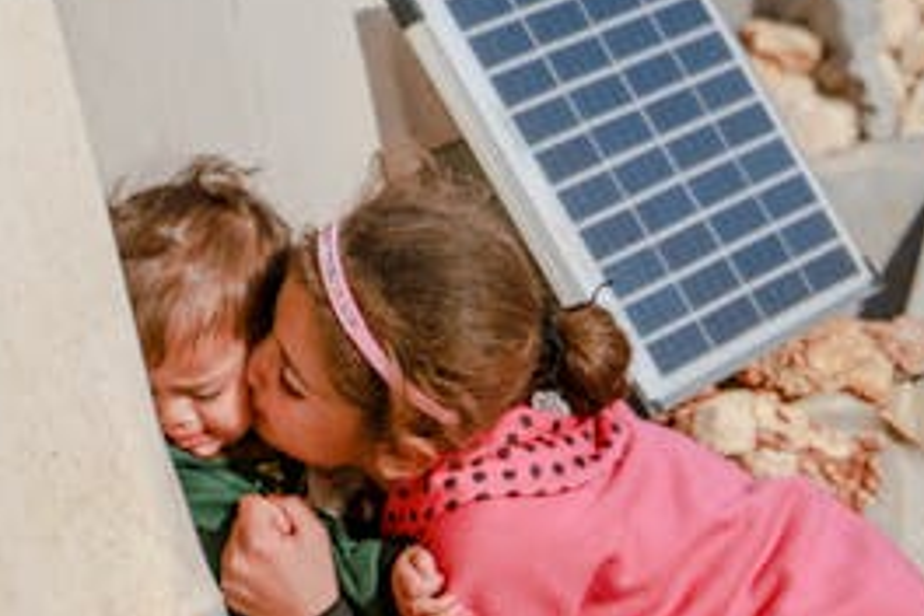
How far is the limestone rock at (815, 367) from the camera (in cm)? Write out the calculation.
Endpoints: (734, 380), (896, 384)
Real size ≈ 29.4 cm
Apparent size = √((896 − 734)² + (384 − 380)²) = 162 px
Focal length ≈ 3210 px
Depth = focal length × real size ÷ apparent size = 3210 × 29.4 ÷ 162 = 582.6 cm
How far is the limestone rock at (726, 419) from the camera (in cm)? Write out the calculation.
Endpoints: (675, 421), (763, 421)
Real size ≈ 14.8 cm
Apparent size = 763 − 675 = 88 px
Depth = focal length × real size ÷ apparent size = 3210 × 14.8 ÷ 88 = 539.9 cm
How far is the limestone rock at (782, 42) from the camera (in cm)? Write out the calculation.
Endpoints: (739, 35), (825, 57)
Real size ≈ 22.1 cm
Apparent size = √((825 − 739)² + (57 − 35)²) = 89 px
Depth = focal length × real size ÷ apparent size = 3210 × 22.1 ÷ 89 = 797.1 cm
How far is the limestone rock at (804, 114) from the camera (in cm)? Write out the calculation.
Endpoints: (774, 69), (823, 157)
Real size ≈ 25.3 cm
Apparent size = √((823 − 774)² + (157 − 69)²) = 101 px
Depth = focal length × real size ÷ apparent size = 3210 × 25.3 ÷ 101 = 804.1 cm
